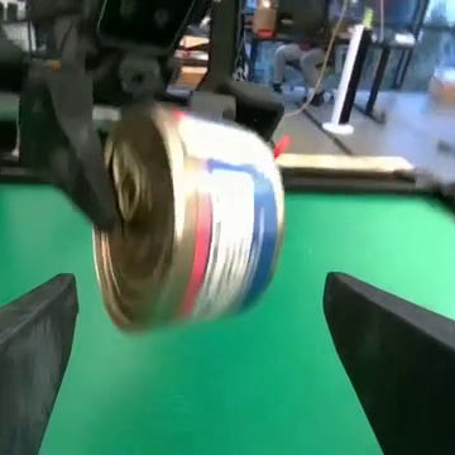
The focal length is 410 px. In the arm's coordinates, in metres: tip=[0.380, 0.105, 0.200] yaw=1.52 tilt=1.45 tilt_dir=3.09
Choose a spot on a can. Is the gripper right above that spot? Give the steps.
Can: at (186, 216)
Spot straight below the gripper: below the image
Error right in the image ≈ -0.006 m
Error up in the image ≈ 0.023 m
Image right, in the arm's axes = (cos(yaw), sin(yaw)) = (cos(1.52), sin(1.52)) = (0.051, 0.999)
Image up, in the arm's axes = (-sin(yaw), cos(yaw)) = (-0.999, 0.051)
Move = error right × image right + error up × image up = -0.006 × (0.051, 0.999) + 0.023 × (-0.999, 0.051) = (-0.023, -0.005) m
New position = tip + move = (0.380, 0.105) + (-0.023, -0.005) = (0.357, 0.100) m
Distance to move = √((-0.023)² + (-0.005)²) = 0.024 m
Lined up (within 0.02 m)? 0.024 ≥ 0.02, so no
